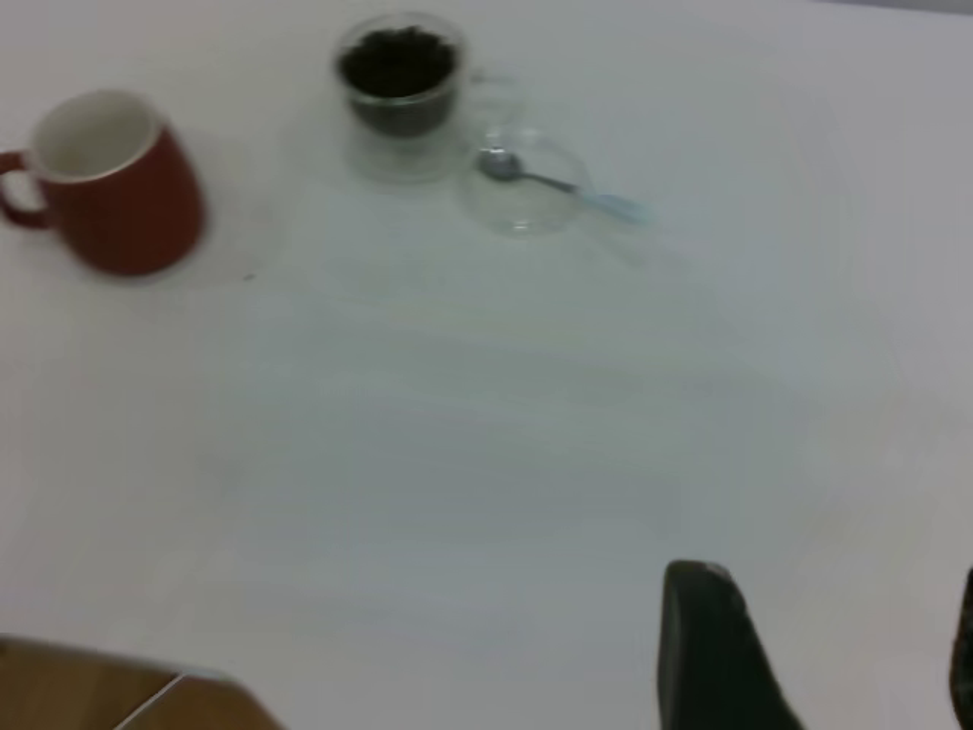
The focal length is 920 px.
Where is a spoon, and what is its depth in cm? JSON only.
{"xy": [497, 163], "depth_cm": 62.7}
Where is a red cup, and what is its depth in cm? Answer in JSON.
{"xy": [107, 160], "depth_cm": 55.4}
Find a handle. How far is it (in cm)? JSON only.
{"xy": [38, 219], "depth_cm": 60.1}
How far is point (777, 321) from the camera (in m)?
0.56
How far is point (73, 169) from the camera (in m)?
0.55
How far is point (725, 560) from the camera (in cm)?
48.1
